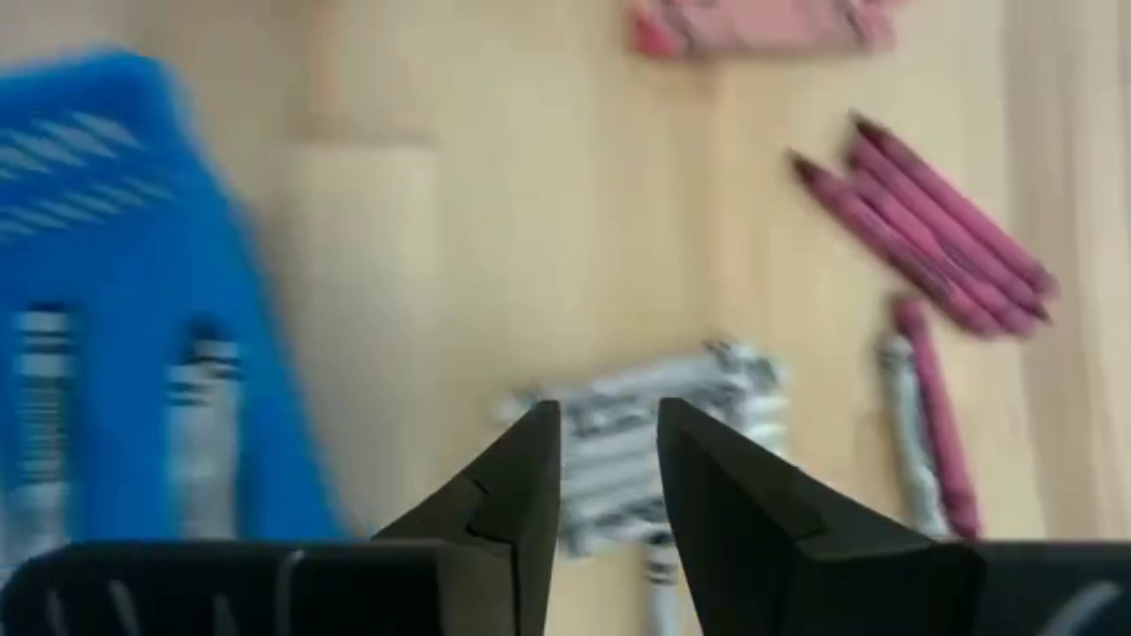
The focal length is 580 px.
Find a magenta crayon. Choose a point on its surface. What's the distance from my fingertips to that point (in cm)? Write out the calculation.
Where the fingertips would meet: pixel (618, 419), depth ≈ 10.9 cm
Magenta crayon: pixel (905, 158), depth ≈ 19.4 cm
Forward = object depth − fingertip depth = 19.4 − 10.9 = 8.5 cm
Right of the fingertips ≈ 10.6 cm
Down from the fingertips ≈ -7.4 cm
Distance = √(forward² + right² + down²) = √(8.5² + 10.6² + (-7.4)²) = 15.5 cm
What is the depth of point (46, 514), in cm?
15.3
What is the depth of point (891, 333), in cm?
19.6
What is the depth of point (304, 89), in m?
0.175
